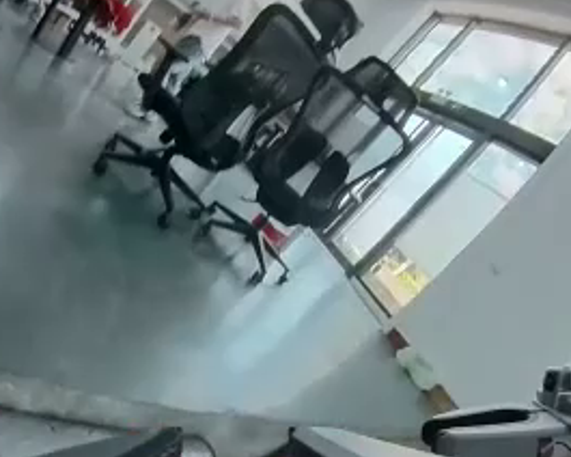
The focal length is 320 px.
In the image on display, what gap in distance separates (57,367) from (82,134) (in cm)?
145.2

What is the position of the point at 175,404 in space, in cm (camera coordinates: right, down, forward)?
(-25.9, 42.1, 68.1)

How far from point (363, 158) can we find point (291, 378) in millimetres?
1004

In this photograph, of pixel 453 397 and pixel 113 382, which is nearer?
pixel 113 382

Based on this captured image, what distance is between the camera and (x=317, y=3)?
1.182 m

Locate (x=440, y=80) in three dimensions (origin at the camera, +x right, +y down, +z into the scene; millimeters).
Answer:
(2456, -2349, 4875)

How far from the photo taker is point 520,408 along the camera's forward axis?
241 mm

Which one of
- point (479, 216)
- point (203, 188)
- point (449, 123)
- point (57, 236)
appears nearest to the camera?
point (57, 236)

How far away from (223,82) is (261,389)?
117.6 cm

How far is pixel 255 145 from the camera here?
1.660 metres

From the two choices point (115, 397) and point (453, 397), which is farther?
point (453, 397)

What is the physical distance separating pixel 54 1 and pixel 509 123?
16.958ft

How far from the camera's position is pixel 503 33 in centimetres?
444.7

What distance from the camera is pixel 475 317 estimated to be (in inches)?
108.29

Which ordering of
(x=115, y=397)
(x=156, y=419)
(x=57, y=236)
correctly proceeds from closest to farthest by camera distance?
1. (x=115, y=397)
2. (x=156, y=419)
3. (x=57, y=236)

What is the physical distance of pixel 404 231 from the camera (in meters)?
4.139

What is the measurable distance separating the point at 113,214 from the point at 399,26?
21.189ft

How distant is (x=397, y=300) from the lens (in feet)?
12.255

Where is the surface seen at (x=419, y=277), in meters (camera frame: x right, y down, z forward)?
(1.570, 0.539, 3.711)

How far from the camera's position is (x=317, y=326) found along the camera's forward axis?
1.883 metres

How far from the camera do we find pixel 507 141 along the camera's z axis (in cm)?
361.8

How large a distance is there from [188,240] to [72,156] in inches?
26.14

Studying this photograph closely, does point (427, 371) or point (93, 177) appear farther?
point (427, 371)
